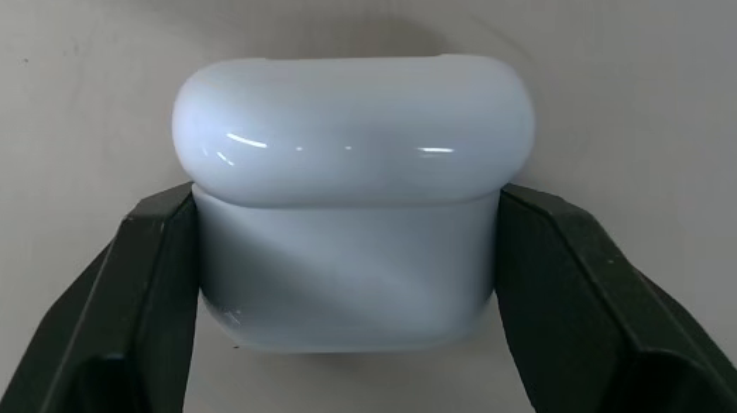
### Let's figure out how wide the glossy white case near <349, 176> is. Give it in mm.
47 millimeters.

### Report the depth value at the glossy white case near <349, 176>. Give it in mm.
78 millimeters.

